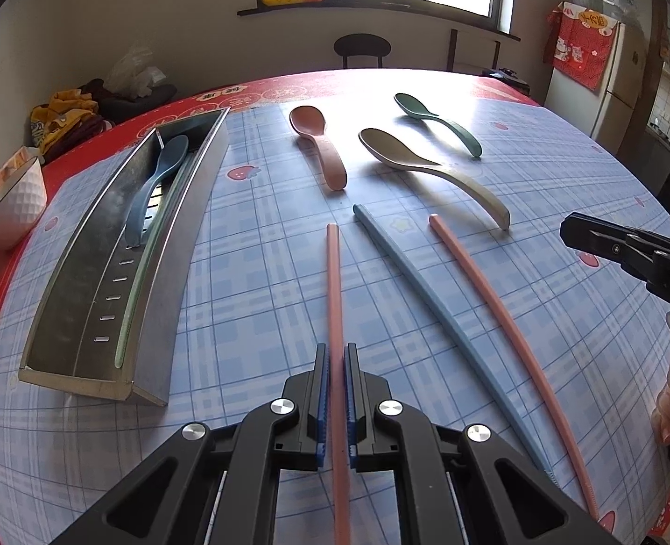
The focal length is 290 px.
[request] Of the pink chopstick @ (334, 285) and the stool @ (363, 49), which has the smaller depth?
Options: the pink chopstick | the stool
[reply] the pink chopstick
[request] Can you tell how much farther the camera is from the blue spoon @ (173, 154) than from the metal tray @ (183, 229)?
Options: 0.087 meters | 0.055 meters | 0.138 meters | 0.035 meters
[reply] 0.087 meters
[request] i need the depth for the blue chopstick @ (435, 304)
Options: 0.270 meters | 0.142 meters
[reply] 0.142 meters
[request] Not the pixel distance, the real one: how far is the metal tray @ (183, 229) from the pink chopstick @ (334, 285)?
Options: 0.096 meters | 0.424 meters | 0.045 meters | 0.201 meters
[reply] 0.096 meters
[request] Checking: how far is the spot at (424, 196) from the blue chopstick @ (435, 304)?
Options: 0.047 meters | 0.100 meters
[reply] 0.100 meters
